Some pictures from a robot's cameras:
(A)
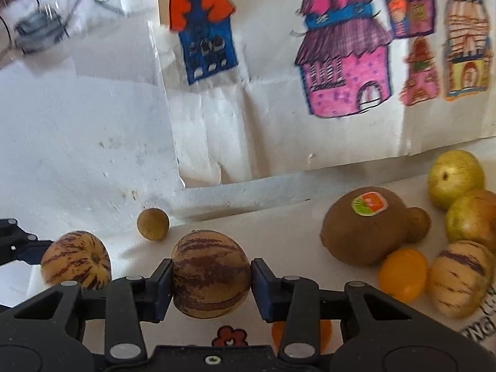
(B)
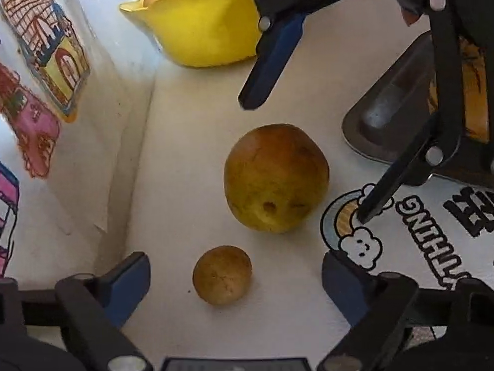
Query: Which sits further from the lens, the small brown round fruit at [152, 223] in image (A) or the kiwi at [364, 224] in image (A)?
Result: The small brown round fruit is farther.
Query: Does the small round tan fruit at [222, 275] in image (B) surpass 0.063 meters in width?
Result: no
